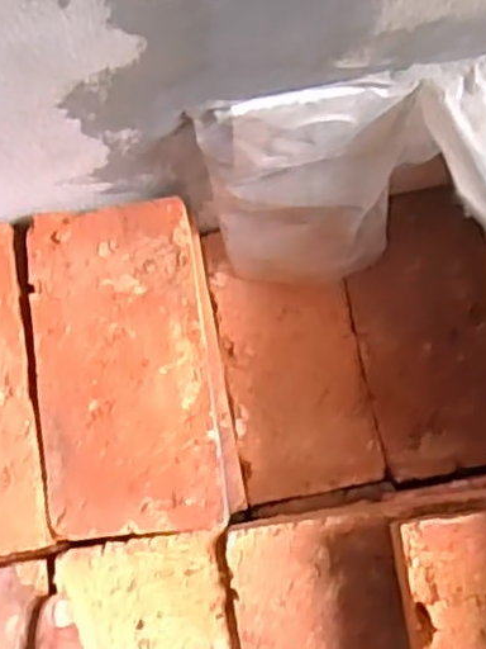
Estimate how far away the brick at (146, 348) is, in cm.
50.0
